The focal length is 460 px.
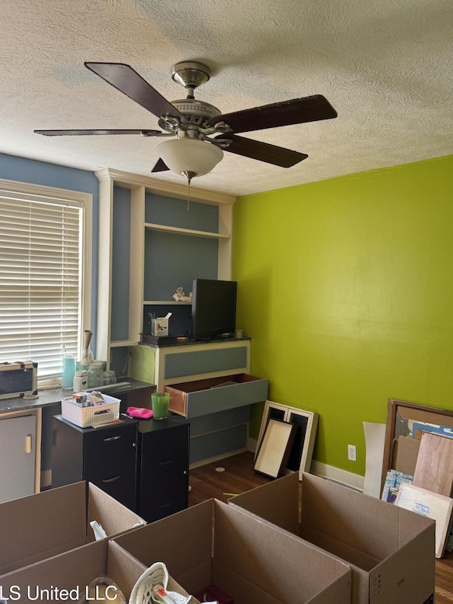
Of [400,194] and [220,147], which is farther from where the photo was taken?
[400,194]

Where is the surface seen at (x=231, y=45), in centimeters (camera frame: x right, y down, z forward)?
(2, -101, 177)

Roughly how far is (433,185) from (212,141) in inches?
80.2

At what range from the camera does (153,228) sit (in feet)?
13.2

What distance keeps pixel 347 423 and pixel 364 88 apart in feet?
8.58

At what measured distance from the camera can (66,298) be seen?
3763 millimetres

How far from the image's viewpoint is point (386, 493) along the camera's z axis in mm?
3188

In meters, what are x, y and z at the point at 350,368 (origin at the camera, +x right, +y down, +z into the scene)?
(1.02, 0.54, 3.75)

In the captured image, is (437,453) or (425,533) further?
(437,453)

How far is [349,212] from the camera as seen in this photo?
3.74 meters

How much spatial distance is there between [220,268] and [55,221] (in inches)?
68.7

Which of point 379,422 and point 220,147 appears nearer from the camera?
point 220,147

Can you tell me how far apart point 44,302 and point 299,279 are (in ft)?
7.10

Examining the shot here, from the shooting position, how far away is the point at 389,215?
11.5 ft

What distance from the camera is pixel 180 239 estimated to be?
4449 millimetres

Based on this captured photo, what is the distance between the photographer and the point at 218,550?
138cm

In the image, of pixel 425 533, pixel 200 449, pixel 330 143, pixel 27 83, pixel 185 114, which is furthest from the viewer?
pixel 200 449

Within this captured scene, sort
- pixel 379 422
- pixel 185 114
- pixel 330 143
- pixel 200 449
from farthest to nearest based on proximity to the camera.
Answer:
pixel 200 449
pixel 379 422
pixel 330 143
pixel 185 114

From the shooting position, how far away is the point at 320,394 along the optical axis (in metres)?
3.95

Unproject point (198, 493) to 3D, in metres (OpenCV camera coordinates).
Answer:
(-0.22, 1.48, 3.59)

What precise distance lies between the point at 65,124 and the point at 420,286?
2.63 m

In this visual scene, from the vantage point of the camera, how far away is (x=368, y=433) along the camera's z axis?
11.7 feet

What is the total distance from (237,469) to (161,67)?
130 inches
